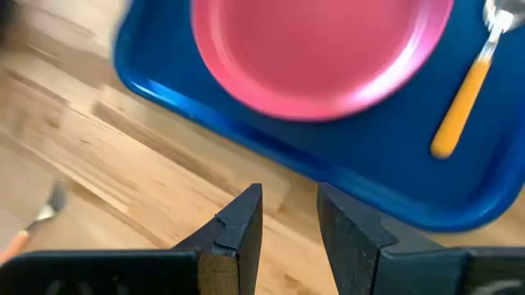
In tool coordinates, the vertical delta from the gripper's pointing axis to the spoon is 8.2 cm up.
The forward distance from the fingertips along the gripper's pointing direction to the spoon is 17.5 cm.
In the left-right direction, the orange handle located at (453,125) is displaced from the claw by 16.5 cm to the right.
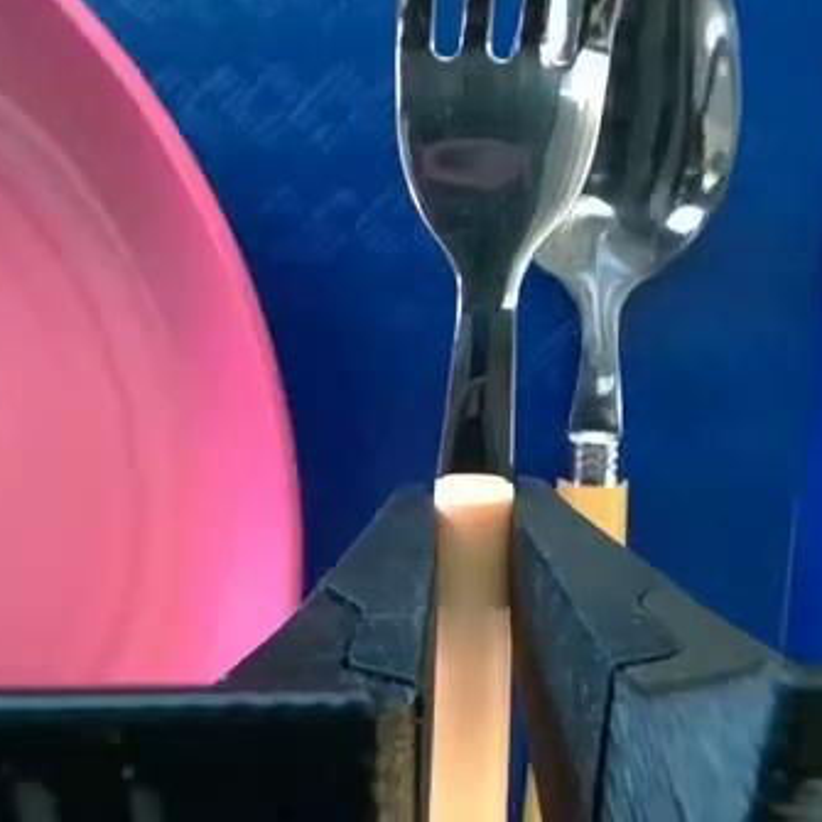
In tool coordinates, the vertical delta from the gripper's pointing axis to the fork is 5.2 cm up.
The forward distance from the fingertips along the gripper's pointing direction to the fork is 3.1 cm.
In the left-right direction, the fork is displaced from the claw by 0.6 cm to the right.
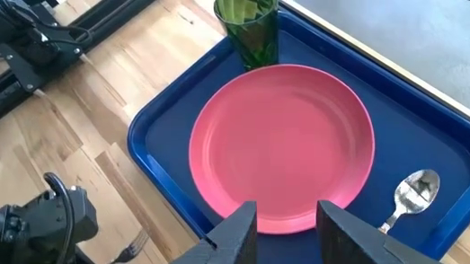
In tool coordinates, the vertical delta from the gripper's pointing axis to the fork is 20.6 cm down.
The forward distance from the fingertips along the gripper's pointing direction to the fork is 24.8 cm.
In the left-right direction, the fork is displaced from the claw by 19.5 cm to the left.
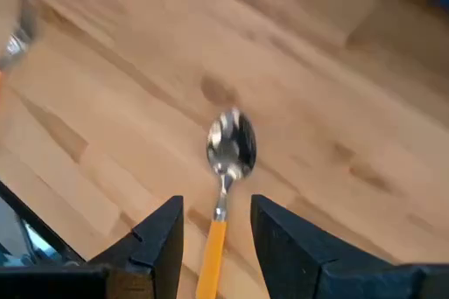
The forward distance from the fingertips along the gripper's pointing direction to the spoon is 11.8 cm.
In the left-right direction, the spoon is displaced from the claw by 1.9 cm to the right.
